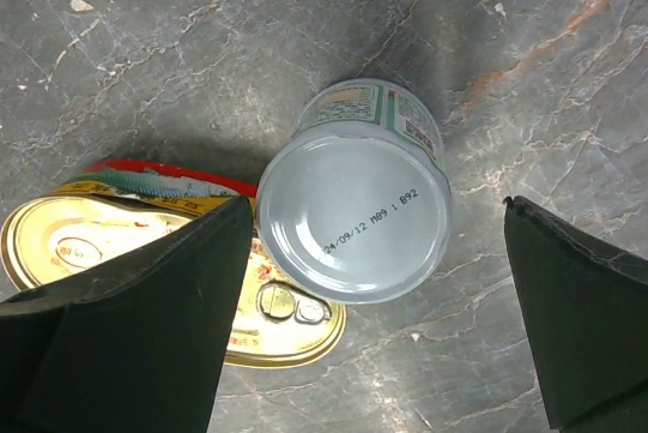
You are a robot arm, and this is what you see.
With 12 o'clock as straight ahead, which is closer to the direction of the gold oval tin at (x=64, y=232) for a viewer in front of the camera looking back at it: 3 o'clock or 9 o'clock? Answer: 3 o'clock.
If a printed copy of the photo were rotated by 180 degrees once, where would the gold oval tin at (x=64, y=232) be, left or right? Answer: Right.
